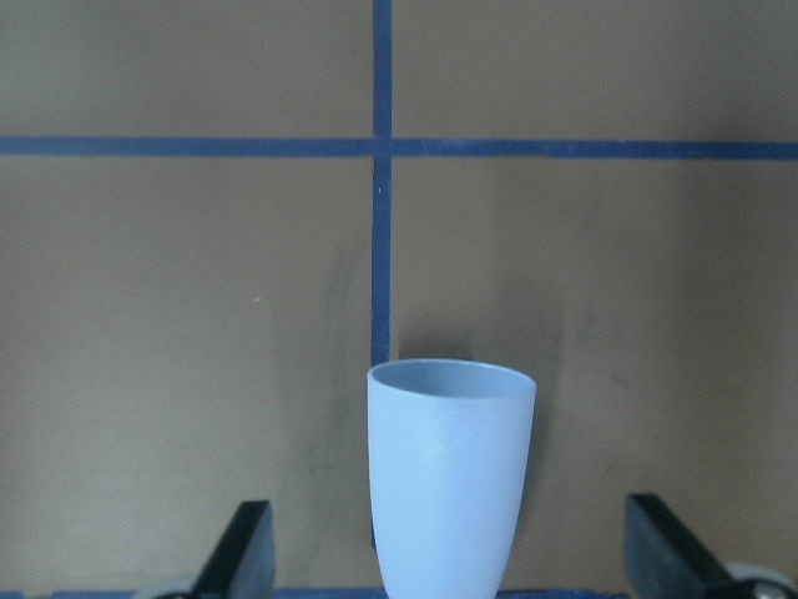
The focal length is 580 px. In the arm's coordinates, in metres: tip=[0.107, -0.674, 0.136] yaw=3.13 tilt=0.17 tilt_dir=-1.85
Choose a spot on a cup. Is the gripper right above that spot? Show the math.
Cup: at (449, 493)
Going straight down, the gripper lands at: (423, 453)
Error right in the picture ≈ 0.010 m
Error up in the picture ≈ -0.018 m
Picture right, in the arm's axes = (cos(yaw), sin(yaw)) = (cos(3.13), sin(3.13)) = (-1.000, 0.012)
Picture up, in the arm's axes = (-sin(yaw), cos(yaw)) = (-0.012, -1.000)
Move = error right × picture right + error up × picture up = 0.010 × (-1.000, 0.012) + (-0.018) × (-0.012, -1.000) = (-0.010, 0.018) m
Goal = tip + move = (0.107, -0.674) + (-0.010, 0.018) = (0.097, -0.656) m
Distance to move = √((-0.010)² + 0.018²) = 0.021 m
Lined up (within 0.02 m)? 0.021 ≥ 0.02, so no
